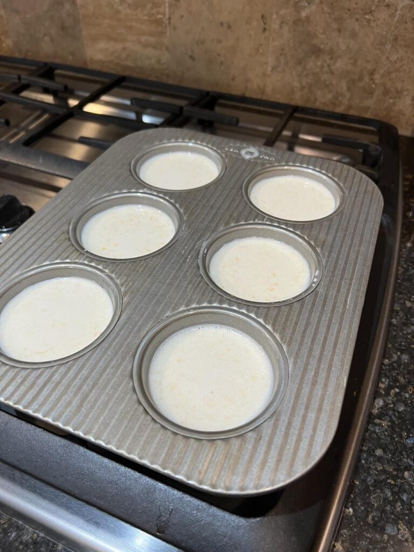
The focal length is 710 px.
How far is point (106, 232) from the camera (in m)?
0.591
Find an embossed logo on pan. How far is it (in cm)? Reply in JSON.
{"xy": [250, 153], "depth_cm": 64.1}
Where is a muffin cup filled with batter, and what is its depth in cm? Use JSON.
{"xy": [211, 372], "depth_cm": 49.3}
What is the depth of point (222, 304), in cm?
50.8
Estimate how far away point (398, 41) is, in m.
0.682
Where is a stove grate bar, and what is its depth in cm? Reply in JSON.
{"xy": [70, 112], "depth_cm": 70.1}
